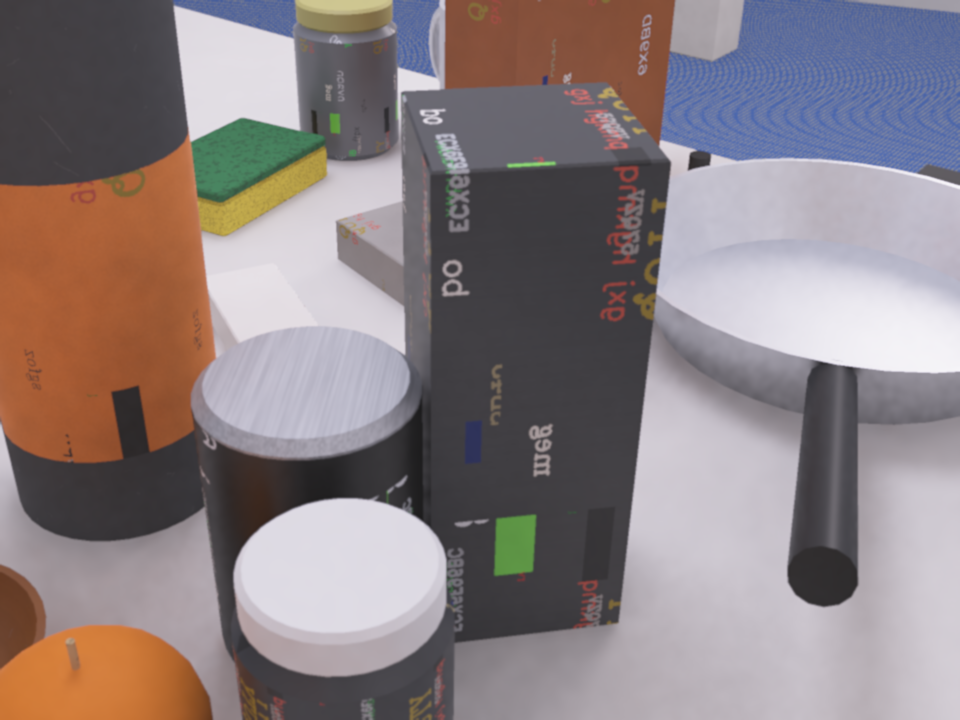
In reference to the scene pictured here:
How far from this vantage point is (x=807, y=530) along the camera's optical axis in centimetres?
37.4

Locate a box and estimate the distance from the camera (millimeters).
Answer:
(530, 341), 361 millimeters

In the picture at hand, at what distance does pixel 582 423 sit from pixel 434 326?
6.4 centimetres

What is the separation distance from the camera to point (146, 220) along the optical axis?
0.41m

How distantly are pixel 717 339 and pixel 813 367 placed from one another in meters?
0.05

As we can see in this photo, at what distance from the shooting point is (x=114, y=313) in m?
0.42

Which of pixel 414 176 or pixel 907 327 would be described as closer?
pixel 414 176

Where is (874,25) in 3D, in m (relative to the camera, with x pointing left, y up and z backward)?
(-1.143, 0.969, -3.369)

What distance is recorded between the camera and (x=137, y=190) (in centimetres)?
40.3

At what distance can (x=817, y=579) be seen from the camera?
0.37 m

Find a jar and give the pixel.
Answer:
[347, 75]

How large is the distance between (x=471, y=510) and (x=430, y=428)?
38 millimetres

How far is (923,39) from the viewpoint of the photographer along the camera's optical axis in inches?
128.42

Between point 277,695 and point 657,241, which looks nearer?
point 277,695

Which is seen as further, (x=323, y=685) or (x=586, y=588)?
(x=586, y=588)

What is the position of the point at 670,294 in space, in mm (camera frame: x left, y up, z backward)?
(-106, 36, -645)

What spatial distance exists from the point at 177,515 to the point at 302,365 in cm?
13.3

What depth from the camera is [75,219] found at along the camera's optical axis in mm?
396

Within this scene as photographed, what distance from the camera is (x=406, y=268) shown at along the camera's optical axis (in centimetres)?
40.7
